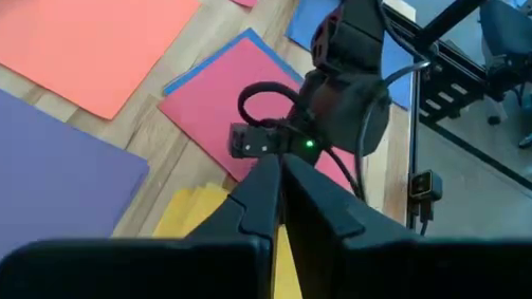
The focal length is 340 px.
the purple sheet at (19, 182) L-R distance from jaws:
left by 269 mm
remaining stroke from fingertips to the purple sheet at (19, 182):
232 mm
wrist frame vert delta from the gripper axis to the purple sheet at (19, 182):
down by 146 mm
